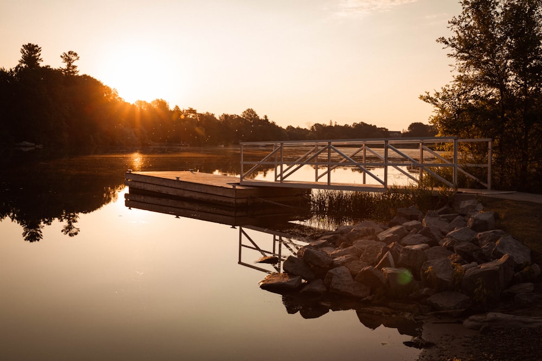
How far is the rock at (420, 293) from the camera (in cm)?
628.9
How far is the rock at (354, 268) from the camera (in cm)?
710.9
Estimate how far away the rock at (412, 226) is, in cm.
848.4
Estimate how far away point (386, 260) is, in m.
6.902
